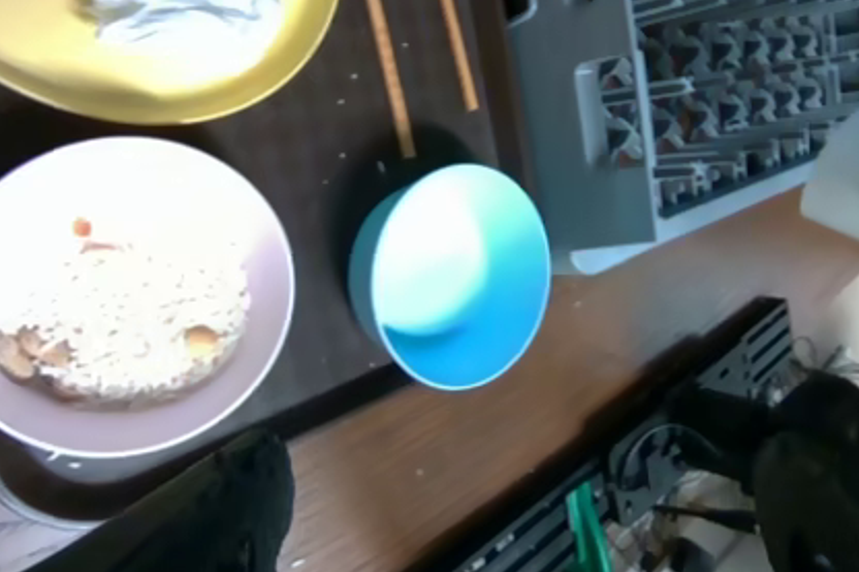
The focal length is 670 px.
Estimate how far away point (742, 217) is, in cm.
64.0
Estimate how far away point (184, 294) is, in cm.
29.9
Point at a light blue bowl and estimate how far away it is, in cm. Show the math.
Pixel: (449, 279)
Endpoints: (383, 344), (531, 203)
Size in pixels = √((531 − 383)² + (344 − 203)²) = 204 px
Actual size ≈ 11.4 cm
Depth = focal length × actual size ÷ size in pixels = 670 × 11.4 ÷ 204 = 37.4 cm
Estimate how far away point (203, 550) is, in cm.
8.2
